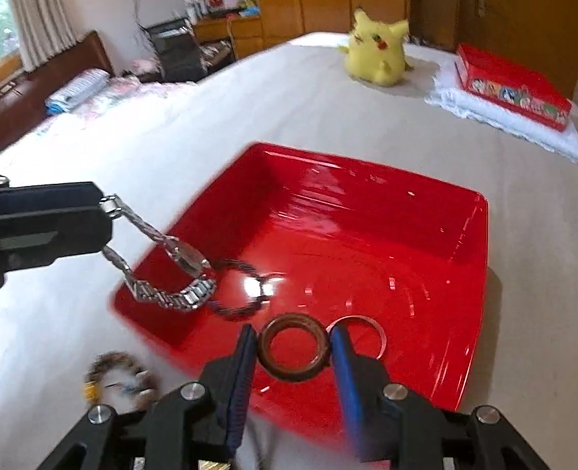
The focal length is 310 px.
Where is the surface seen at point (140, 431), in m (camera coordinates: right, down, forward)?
(-0.040, 0.050, 0.063)

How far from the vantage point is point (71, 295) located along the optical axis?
0.296 meters

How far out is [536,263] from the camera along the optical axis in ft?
0.850

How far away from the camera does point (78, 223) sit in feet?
0.295

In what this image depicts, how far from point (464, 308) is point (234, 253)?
220mm

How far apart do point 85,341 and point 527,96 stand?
787mm

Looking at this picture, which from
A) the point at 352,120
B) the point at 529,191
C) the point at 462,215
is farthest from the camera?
the point at 352,120

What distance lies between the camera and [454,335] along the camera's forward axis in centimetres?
21.6

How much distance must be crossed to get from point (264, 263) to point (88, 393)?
0.212 m

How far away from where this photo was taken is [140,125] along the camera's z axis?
57.3 centimetres

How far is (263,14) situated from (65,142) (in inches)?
64.69

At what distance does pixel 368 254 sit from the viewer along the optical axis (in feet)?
0.962

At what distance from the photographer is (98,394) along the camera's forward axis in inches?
8.44

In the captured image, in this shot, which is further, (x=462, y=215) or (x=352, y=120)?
(x=352, y=120)

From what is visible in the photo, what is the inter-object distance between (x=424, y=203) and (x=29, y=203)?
0.973ft

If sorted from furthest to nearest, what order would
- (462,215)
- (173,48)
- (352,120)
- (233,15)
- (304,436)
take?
(233,15), (173,48), (352,120), (462,215), (304,436)

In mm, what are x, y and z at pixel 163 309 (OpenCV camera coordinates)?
(-113, 65, 259)

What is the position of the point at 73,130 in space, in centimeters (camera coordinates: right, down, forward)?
(-135.3, -68.6, 154.6)

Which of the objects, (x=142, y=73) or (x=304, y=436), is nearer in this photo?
(x=304, y=436)

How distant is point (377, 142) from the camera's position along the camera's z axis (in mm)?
426

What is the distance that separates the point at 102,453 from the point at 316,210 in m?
0.307

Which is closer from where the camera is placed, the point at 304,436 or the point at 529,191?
the point at 304,436

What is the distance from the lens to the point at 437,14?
1.550 metres
